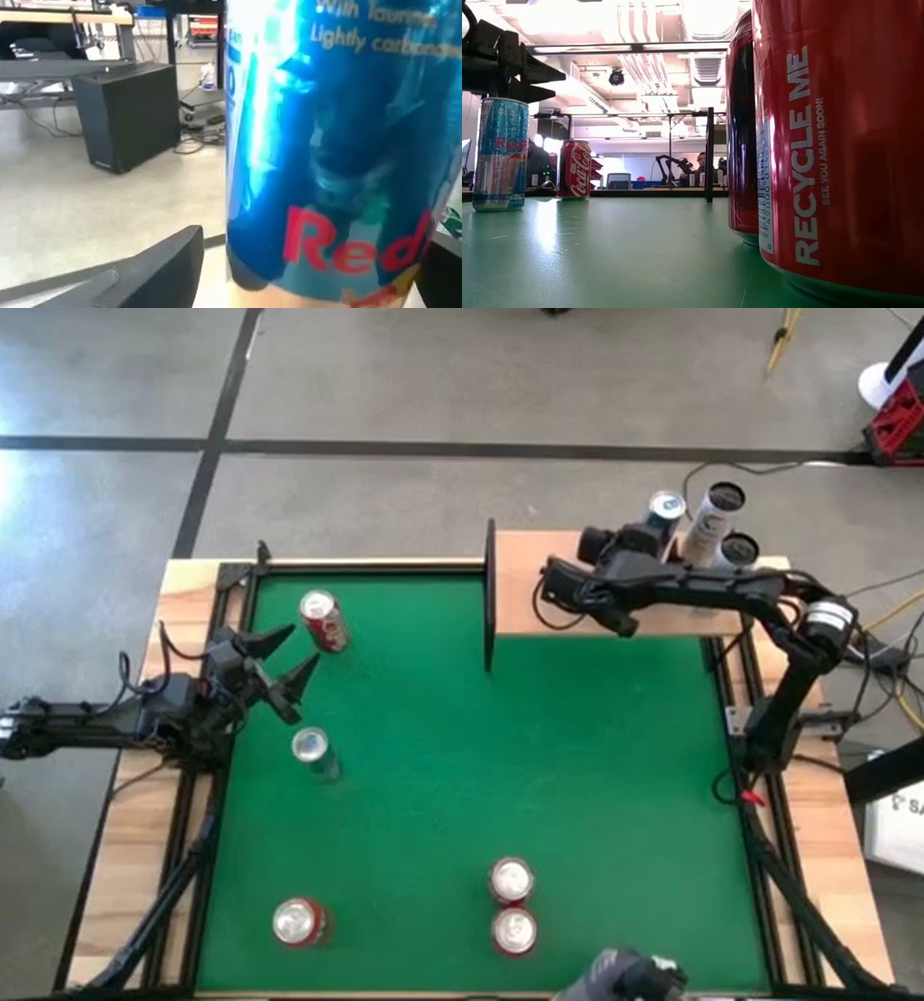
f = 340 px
In the wrist-mounted camera's picture, how far above or below the tool's aim does the blue Red Bull can at [335, 178] appear?
=> up by 0.036 meters
What's the z-distance of the blue Red Bull can at [335, 178] from the camera?
=> 0.059 meters
